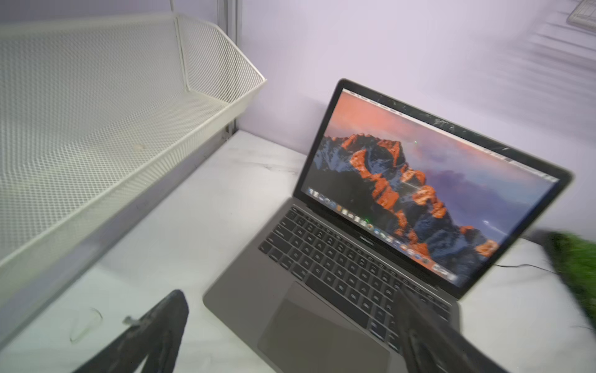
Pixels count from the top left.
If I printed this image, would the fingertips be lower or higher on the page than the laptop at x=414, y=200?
Lower

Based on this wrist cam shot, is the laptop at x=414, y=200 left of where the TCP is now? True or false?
False

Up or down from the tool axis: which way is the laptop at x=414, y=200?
down

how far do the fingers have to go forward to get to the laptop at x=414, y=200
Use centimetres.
20.5

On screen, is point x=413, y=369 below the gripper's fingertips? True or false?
True

